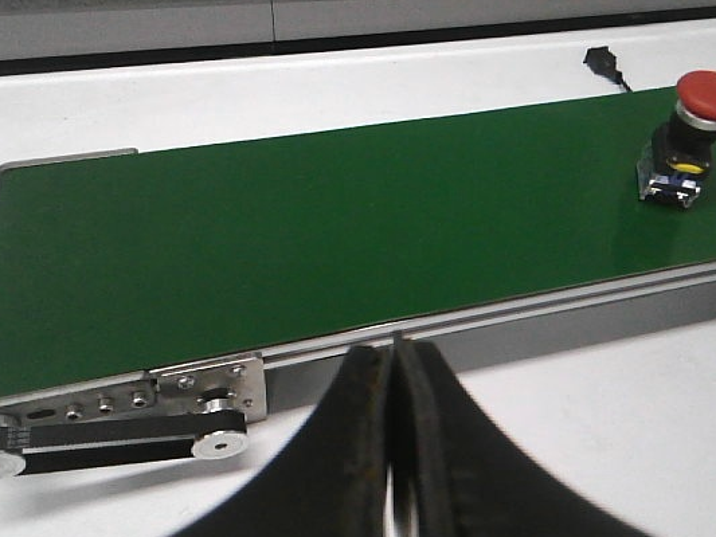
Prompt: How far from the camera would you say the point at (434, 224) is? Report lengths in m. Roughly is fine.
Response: 0.37

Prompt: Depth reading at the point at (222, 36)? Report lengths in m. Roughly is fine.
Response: 0.56

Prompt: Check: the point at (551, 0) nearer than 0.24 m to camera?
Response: No.

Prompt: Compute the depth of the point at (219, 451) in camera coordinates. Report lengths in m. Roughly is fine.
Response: 0.33

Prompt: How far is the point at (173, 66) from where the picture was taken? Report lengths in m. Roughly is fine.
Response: 0.56

